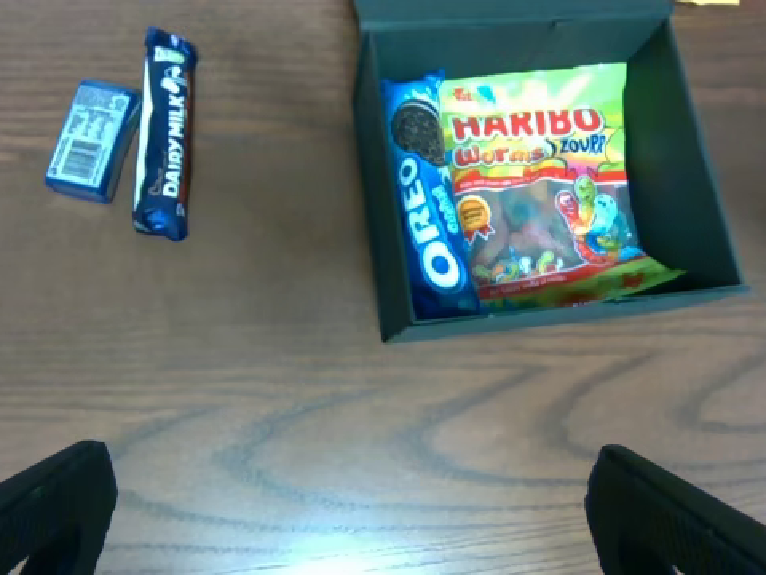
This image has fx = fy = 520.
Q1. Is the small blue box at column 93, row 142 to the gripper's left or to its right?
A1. left

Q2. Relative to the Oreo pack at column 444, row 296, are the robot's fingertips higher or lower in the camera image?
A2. lower

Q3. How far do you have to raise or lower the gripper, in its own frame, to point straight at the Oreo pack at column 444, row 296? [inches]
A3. down: 2.7 inches

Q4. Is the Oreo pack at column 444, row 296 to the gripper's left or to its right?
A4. right

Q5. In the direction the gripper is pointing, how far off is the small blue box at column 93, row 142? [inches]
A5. 10.8 inches

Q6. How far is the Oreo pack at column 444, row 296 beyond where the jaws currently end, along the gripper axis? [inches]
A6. 8.2 inches

